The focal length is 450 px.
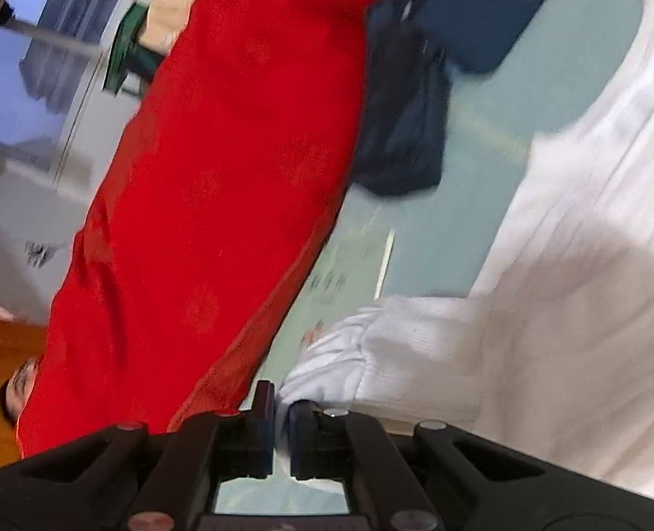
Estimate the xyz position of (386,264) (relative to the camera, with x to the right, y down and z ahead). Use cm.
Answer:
(4.7, -0.1, 35.6)

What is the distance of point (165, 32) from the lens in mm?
1371

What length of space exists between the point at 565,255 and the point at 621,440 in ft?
0.320

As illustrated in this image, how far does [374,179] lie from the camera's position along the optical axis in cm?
36.3

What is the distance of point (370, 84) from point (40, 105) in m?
2.283

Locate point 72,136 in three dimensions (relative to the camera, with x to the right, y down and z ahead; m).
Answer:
(-1.332, -0.708, 2.030)

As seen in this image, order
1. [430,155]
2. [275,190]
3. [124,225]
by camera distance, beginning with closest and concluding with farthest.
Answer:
[430,155] → [275,190] → [124,225]

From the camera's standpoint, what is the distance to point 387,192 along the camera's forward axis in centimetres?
37.3

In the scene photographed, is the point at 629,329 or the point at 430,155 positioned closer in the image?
the point at 629,329

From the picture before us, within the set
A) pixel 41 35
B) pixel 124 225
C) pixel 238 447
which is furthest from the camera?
pixel 41 35

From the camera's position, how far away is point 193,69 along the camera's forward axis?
0.531 meters

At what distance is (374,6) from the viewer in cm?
39.3

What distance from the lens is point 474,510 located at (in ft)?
0.207

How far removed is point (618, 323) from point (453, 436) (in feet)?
0.427

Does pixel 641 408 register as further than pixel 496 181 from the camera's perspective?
No

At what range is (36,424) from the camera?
1.976ft

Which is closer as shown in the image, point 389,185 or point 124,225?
point 389,185

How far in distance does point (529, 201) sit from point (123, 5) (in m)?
2.260

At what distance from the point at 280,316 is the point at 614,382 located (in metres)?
0.344

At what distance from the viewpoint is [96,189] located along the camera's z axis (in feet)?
7.230

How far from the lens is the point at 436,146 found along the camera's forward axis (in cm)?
33.2

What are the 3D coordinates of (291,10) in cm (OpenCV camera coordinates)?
(-3.0, -26.2, 40.6)

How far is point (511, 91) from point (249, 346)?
0.342 meters
